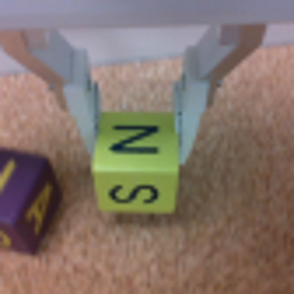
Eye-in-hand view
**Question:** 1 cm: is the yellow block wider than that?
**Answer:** yes

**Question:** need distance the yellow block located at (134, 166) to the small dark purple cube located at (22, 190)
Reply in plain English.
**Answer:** Taking depth into account, the yellow block and the small dark purple cube are 4.7 cm apart.

